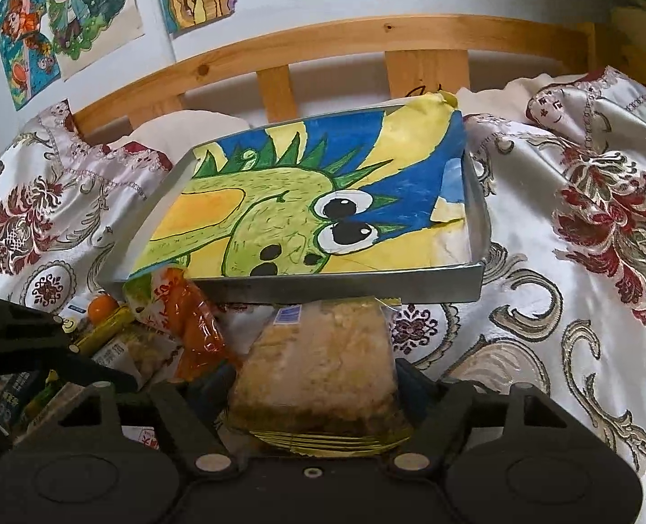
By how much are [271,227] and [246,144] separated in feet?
0.57

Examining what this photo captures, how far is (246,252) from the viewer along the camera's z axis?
29.7 centimetres

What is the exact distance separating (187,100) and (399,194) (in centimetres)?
41.4

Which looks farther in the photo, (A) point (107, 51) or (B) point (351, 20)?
(A) point (107, 51)

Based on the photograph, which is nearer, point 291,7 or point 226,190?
point 226,190

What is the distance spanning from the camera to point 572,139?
0.24 metres

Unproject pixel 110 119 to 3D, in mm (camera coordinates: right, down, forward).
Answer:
(-399, -278, 508)

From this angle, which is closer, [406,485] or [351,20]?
[406,485]

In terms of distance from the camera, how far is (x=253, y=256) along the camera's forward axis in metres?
0.29

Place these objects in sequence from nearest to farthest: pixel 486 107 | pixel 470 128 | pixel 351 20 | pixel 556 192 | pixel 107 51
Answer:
pixel 556 192
pixel 470 128
pixel 486 107
pixel 351 20
pixel 107 51

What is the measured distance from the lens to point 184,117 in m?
0.47

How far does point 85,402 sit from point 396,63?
49.3 cm

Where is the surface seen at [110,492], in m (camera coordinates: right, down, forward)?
(-0.035, 0.037, 0.037)

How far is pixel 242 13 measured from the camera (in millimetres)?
437

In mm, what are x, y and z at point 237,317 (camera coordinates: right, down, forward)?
(-64, 41, 244)

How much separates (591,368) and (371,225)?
197mm

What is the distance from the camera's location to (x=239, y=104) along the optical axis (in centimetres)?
49.4

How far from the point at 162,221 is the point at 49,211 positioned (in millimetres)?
201

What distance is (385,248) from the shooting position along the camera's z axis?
253 mm

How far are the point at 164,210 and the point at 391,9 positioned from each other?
44.6cm

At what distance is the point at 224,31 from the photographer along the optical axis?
0.46 meters

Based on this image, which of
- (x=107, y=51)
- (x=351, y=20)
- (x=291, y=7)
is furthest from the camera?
(x=107, y=51)

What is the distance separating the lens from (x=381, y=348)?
137 mm
